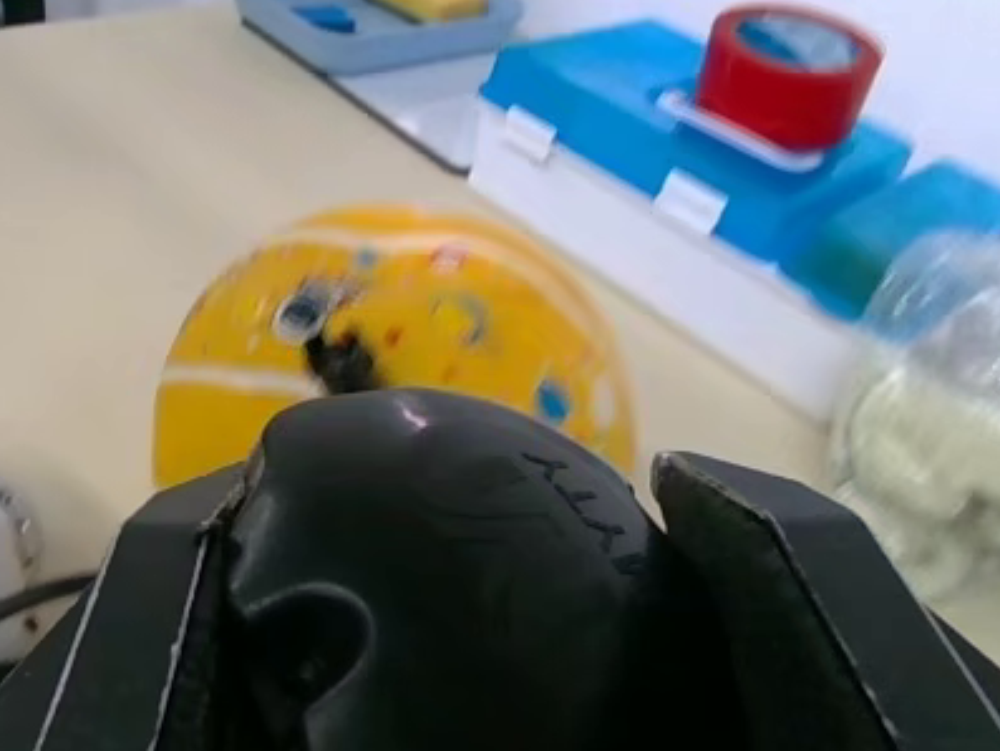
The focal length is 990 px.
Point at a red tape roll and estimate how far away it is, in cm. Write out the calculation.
Location: (789, 71)
Edges: (712, 41), (863, 104)
Span in the image = sqrt((863 - 712)**2 + (104 - 41)**2) = 164 px
Actual span ~ 9.1 cm
Distance = focal length * actual span / span in the image = 990 * 9.1 / 164 = 54.9 cm
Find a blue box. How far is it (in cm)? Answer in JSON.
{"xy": [595, 84], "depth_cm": 57.8}
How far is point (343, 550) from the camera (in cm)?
7.4
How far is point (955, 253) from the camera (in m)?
0.459
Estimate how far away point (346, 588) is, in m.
0.072
